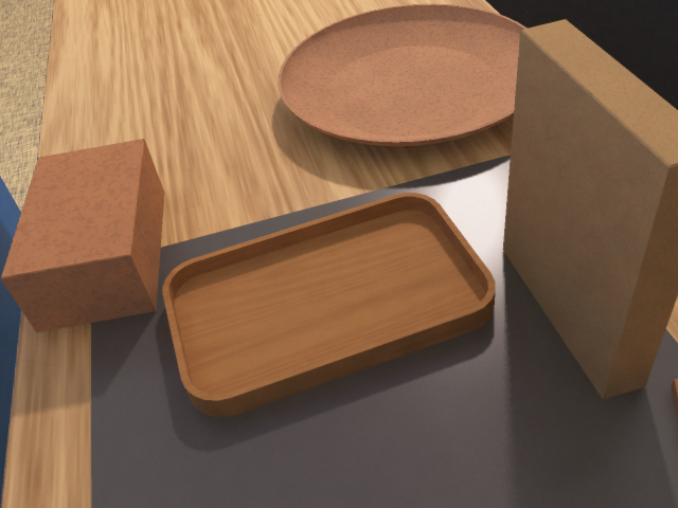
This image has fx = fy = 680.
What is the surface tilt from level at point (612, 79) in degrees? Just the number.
0

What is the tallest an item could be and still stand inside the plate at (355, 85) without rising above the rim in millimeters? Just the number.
25

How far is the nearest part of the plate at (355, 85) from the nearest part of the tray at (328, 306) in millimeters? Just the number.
56

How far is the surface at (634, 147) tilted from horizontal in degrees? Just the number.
90

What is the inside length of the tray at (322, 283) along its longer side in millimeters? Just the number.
201

